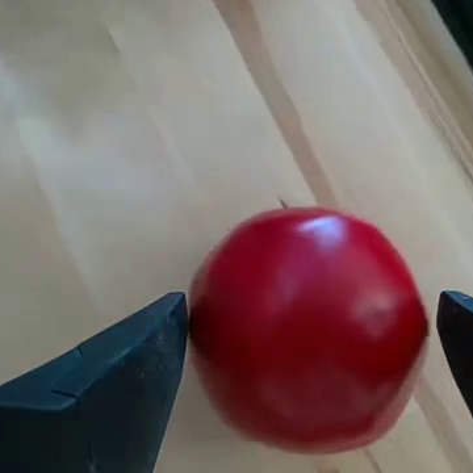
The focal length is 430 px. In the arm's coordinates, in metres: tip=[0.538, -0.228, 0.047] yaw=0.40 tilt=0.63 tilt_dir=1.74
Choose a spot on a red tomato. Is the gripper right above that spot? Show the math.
Red tomato: pixel (309, 326)
Where the gripper would land: (320, 311)
Offset right in the picture ≈ -0.005 m
Offset up in the picture ≈ -0.004 m
Picture right, in the arm's axes = (cos(yaw), sin(yaw)) = (cos(0.40), sin(0.40)) = (0.921, 0.389)
Picture up, in the arm's axes = (-sin(yaw), cos(yaw)) = (-0.389, 0.921)
Move = offset right * picture right + offset up * picture up = -0.005 * (0.921, 0.389) + (-0.004) * (-0.389, 0.921) = (-0.003, -0.006) m
Goal = tip + move = (0.538, -0.228) + (-0.003, -0.006) = (0.535, -0.234) m
Distance to move = sqrt((-0.003)^2 + (-0.006)^2) = 0.007 m
Lined up (within 0.02 m)? 0.007 < 0.02, so yes
